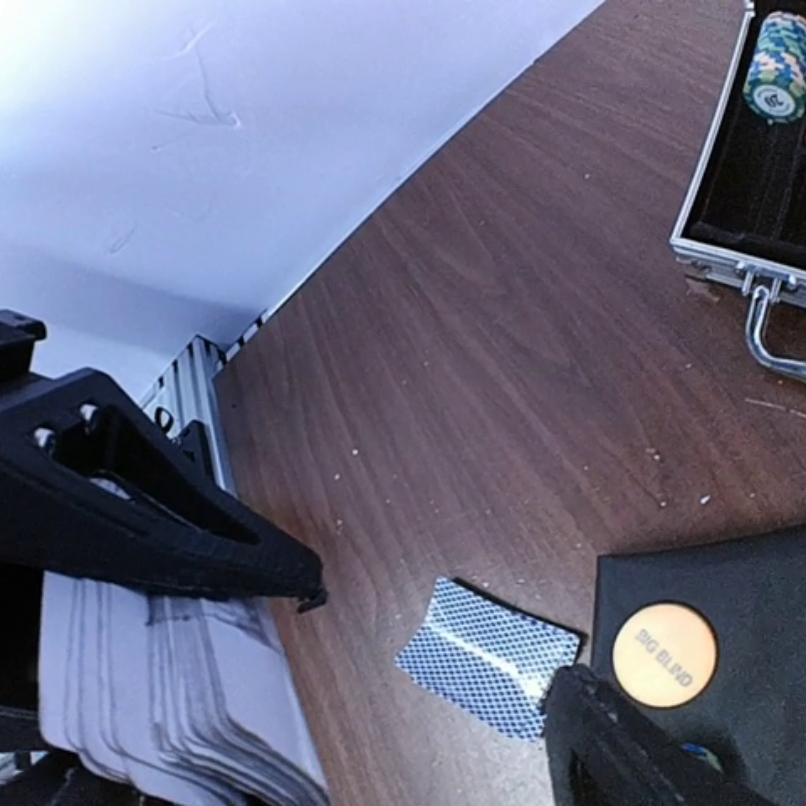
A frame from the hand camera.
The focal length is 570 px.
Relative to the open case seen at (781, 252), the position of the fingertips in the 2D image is lower.
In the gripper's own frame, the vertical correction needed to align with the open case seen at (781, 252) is 7 centimetres up.
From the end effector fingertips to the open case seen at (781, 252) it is 26 centimetres.
